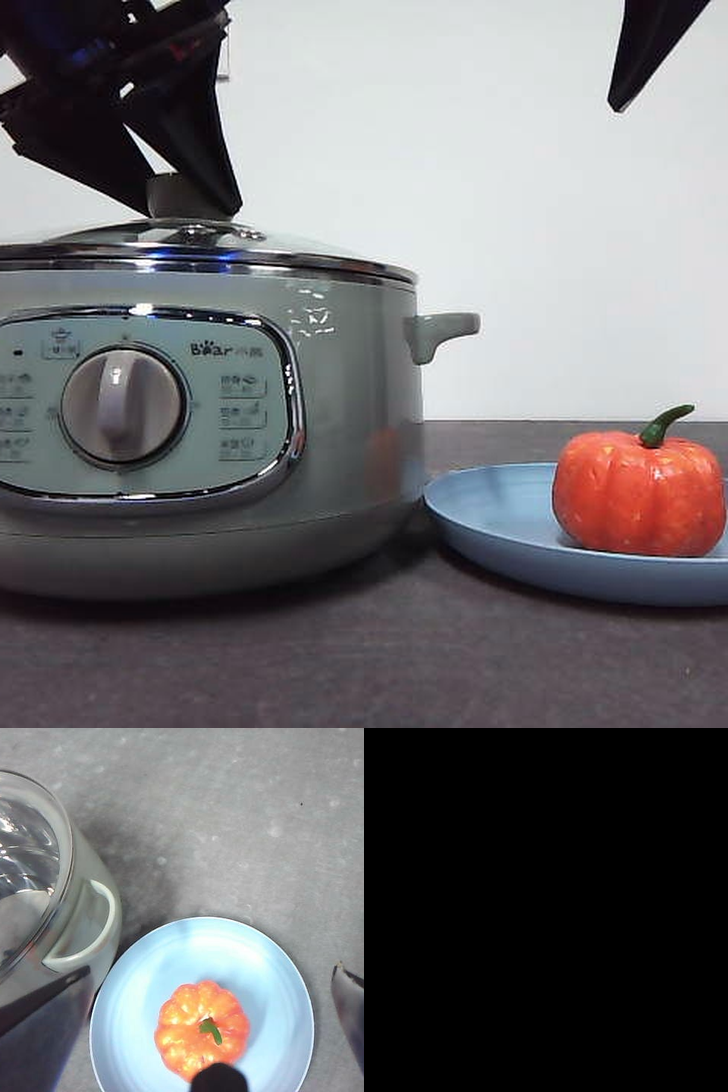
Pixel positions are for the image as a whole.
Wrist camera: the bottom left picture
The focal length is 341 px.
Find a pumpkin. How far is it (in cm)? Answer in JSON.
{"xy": [201, 1025], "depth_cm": 27.3}
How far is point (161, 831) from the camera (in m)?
0.44
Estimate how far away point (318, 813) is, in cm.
43.6
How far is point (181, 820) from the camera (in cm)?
44.9
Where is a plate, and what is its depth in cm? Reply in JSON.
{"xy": [268, 970], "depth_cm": 34.2}
